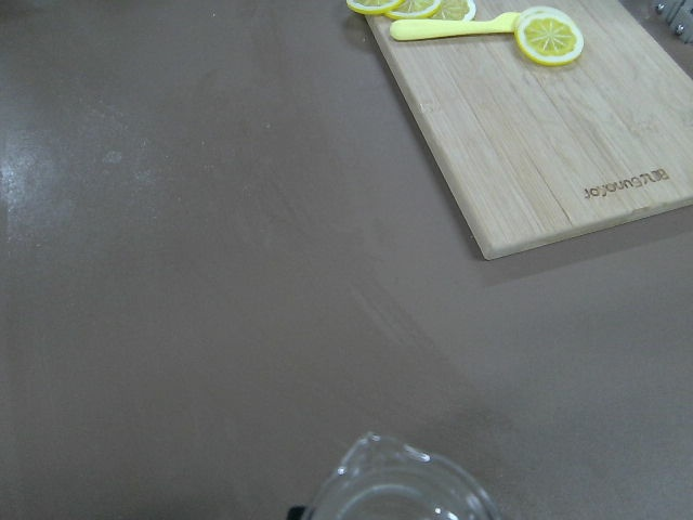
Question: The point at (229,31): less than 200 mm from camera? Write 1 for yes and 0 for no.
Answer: 0

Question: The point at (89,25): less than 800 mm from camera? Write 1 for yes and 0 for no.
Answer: 1

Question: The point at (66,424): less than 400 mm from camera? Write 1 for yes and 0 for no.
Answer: 1

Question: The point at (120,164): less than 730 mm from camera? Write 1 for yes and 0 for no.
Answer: 1

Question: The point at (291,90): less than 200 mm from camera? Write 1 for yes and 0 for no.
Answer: 0

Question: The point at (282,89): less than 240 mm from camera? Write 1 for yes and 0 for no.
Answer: 0

